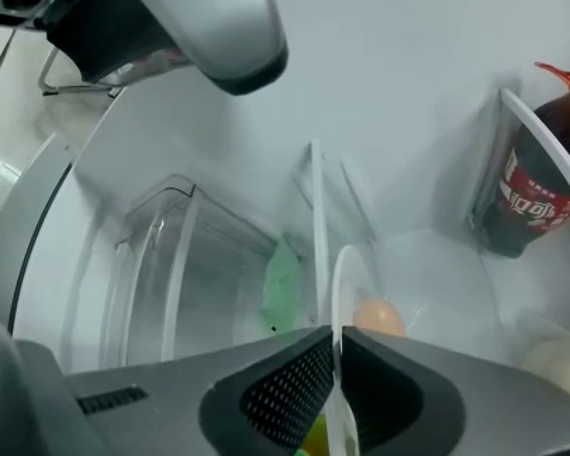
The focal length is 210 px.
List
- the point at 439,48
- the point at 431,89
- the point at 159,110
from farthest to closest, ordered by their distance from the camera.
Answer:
the point at 159,110 → the point at 431,89 → the point at 439,48

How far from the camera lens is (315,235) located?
0.15m

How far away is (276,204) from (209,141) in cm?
12.7

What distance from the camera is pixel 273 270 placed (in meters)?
0.35

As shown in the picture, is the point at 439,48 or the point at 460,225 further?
the point at 460,225

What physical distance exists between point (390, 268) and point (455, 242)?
0.13 metres

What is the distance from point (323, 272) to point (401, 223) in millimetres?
264

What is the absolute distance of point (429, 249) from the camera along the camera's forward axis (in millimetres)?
330

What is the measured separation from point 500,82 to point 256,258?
431mm

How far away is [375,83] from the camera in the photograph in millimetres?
147

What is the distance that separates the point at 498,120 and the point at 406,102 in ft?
0.37

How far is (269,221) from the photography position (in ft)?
1.14

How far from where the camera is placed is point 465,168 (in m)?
0.20

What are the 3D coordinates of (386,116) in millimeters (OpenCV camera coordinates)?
(91, -107, 171)

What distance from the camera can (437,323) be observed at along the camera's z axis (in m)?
0.28

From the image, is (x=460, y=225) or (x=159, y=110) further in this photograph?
(x=460, y=225)

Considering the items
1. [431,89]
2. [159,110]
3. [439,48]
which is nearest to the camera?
[439,48]

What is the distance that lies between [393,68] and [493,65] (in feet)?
0.31

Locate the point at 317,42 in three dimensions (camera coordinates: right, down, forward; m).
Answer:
(0.016, -0.137, 0.128)

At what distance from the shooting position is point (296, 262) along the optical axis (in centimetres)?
38.1

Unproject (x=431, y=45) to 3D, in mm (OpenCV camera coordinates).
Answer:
(102, -144, 107)

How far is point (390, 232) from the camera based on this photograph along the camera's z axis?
36.5cm

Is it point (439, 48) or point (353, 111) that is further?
point (353, 111)
